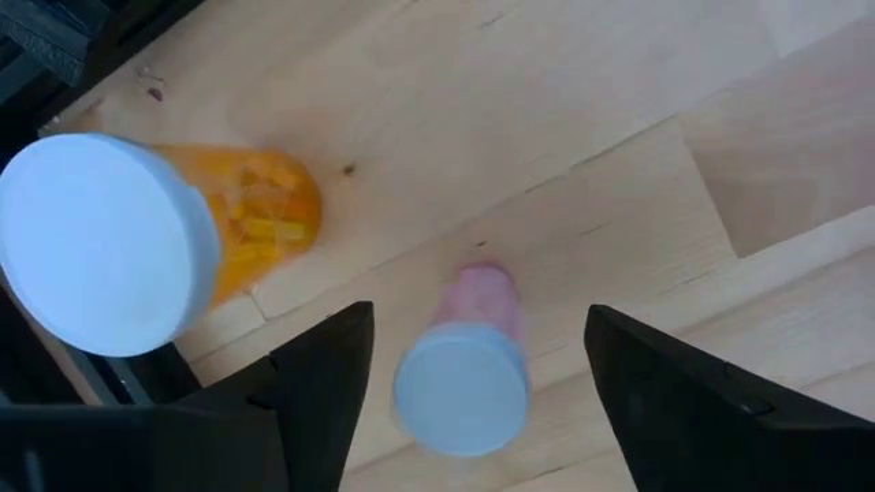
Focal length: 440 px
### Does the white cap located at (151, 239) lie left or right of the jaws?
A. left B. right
A

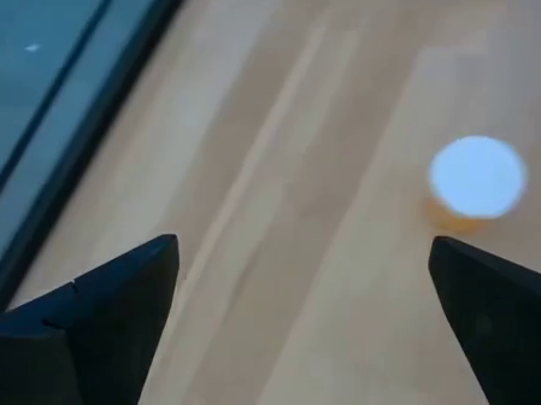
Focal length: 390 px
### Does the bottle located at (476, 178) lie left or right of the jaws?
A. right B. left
A

